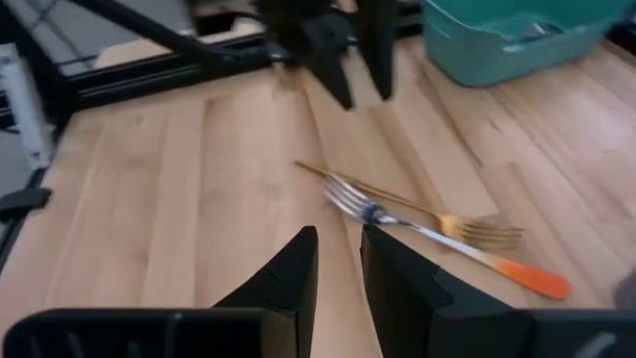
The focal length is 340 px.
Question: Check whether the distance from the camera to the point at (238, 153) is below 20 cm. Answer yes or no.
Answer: no

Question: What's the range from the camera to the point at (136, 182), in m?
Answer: The point at (136, 182) sits about 0.373 m away.

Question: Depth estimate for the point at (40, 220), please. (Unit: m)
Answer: It's roughly 0.356 m from the lens.

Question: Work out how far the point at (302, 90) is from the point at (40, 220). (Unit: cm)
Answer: They're about 33.4 cm apart.

